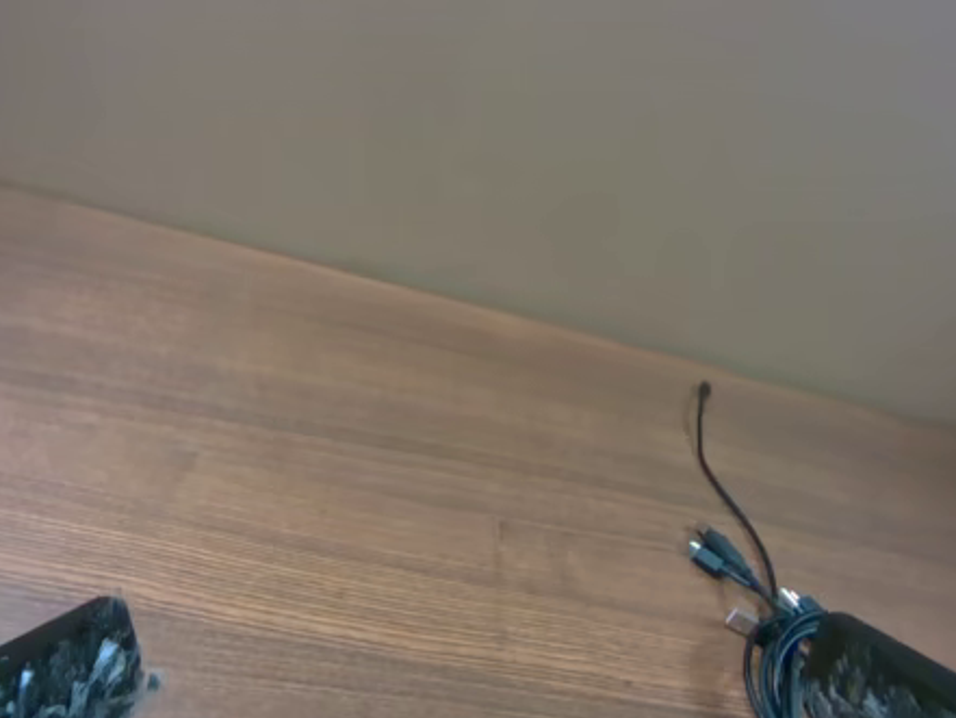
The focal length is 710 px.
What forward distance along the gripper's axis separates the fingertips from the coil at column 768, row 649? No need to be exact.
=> around 0.18 meters
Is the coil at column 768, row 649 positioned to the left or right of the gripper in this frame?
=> right
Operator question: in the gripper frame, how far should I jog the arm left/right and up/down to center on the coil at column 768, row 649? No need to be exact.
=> right: 0.14 meters; down: 0.19 meters
